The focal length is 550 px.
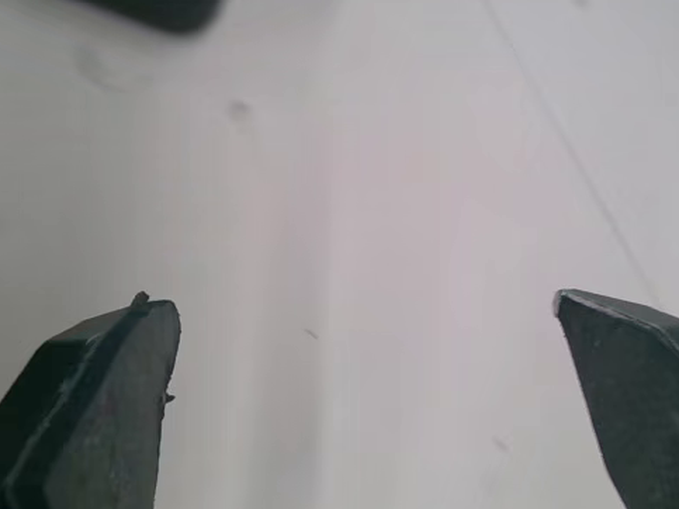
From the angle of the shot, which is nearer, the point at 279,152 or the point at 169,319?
the point at 169,319

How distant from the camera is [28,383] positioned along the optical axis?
6.4 centimetres

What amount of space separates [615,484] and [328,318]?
104 mm

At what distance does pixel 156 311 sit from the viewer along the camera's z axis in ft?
0.299

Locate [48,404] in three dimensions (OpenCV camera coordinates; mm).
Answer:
(-32, 17, 61)

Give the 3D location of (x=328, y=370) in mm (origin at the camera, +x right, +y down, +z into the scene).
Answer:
(-4, 35, 170)

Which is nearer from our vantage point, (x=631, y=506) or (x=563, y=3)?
(x=631, y=506)

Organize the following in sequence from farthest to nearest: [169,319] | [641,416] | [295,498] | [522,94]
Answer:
[522,94] > [295,498] > [169,319] > [641,416]

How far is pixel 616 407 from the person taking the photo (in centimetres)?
8.2

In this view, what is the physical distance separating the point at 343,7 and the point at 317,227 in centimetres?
9.5

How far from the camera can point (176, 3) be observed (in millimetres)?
190

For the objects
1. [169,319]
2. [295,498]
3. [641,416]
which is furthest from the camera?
[295,498]

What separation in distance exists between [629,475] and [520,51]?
21.6cm

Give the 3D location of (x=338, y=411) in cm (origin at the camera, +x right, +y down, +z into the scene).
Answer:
(-0.1, 4.7, 16.7)

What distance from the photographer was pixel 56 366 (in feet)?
0.217

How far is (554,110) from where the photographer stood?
0.247 metres

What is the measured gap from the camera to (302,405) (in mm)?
164

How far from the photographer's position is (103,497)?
0.065m

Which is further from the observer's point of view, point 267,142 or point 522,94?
point 522,94

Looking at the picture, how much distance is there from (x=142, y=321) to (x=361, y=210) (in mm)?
119

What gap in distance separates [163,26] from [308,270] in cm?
9.7

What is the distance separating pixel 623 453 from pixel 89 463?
7.2 centimetres

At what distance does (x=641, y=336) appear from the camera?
0.075 meters
